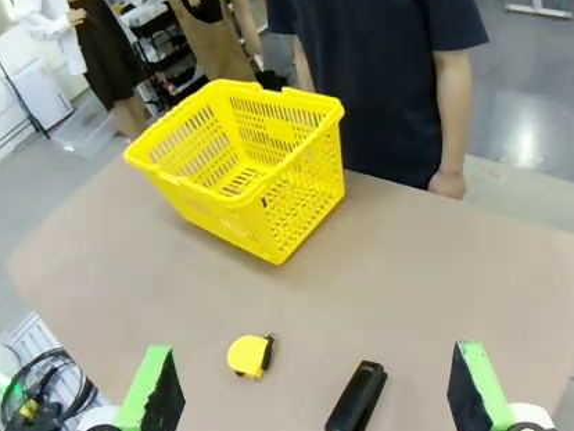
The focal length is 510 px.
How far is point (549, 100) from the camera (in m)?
2.245
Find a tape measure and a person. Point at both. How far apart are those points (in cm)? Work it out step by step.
Tape measure: at (247, 355), depth: about 70.4 cm
Person: at (379, 6), depth: about 75.7 cm
Gap in the image plane: about 56.9 cm
Depth gap = 75.7 - 70.4 = 5.3 cm
Total distance = sqrt(gap in the image plane^2 + depth gap^2) = sqrt(56.9^2 + 5.3^2) = 57.1 cm
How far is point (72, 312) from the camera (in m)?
1.036
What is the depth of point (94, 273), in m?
1.112
